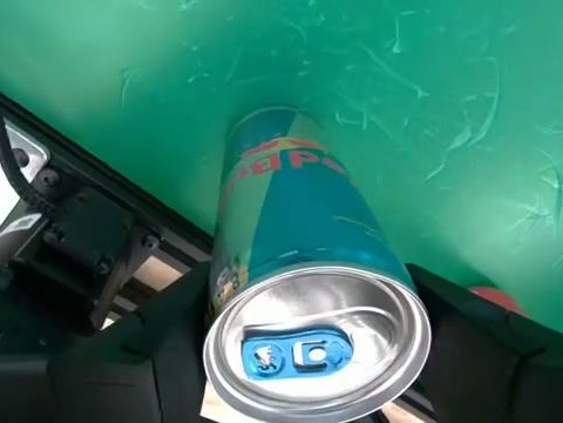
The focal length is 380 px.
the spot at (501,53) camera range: 19.7 centimetres
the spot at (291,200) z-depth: 9.3 centimetres
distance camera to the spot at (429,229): 24.3 centimetres
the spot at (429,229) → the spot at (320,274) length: 18.9 centimetres
